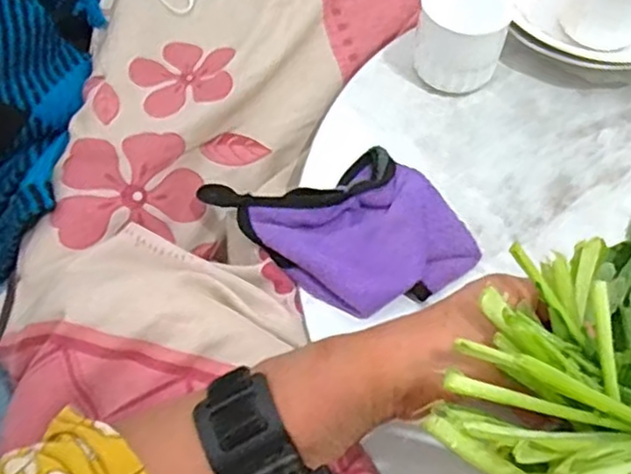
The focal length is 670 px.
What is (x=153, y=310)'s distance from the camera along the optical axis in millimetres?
377

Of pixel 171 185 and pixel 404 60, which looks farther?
pixel 404 60

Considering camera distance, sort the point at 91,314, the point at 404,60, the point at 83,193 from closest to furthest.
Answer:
the point at 91,314 < the point at 83,193 < the point at 404,60

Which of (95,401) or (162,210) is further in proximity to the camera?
(162,210)

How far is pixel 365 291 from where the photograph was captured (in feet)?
1.322

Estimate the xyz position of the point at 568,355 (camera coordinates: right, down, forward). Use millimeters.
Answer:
(117, 54, 311)

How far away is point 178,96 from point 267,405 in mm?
264

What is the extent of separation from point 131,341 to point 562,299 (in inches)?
8.84

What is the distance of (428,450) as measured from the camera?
0.432m

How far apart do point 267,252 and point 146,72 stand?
177mm

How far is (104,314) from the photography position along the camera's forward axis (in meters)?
0.374

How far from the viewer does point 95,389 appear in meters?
0.375

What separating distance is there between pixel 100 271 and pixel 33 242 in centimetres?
8.4

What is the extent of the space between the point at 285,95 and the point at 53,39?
18.2 centimetres

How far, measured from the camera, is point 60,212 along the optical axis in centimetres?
45.1

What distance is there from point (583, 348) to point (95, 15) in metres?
0.441

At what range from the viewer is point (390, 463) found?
0.430m

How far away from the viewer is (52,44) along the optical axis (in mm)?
506

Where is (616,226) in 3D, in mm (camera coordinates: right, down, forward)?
(203, -7, 442)

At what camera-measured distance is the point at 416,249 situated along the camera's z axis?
0.415m

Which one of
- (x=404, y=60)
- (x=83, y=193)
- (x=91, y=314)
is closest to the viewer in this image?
(x=91, y=314)

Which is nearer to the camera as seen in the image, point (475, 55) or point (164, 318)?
point (164, 318)

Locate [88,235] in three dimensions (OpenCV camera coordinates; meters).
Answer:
(-0.149, -0.002, 0.451)
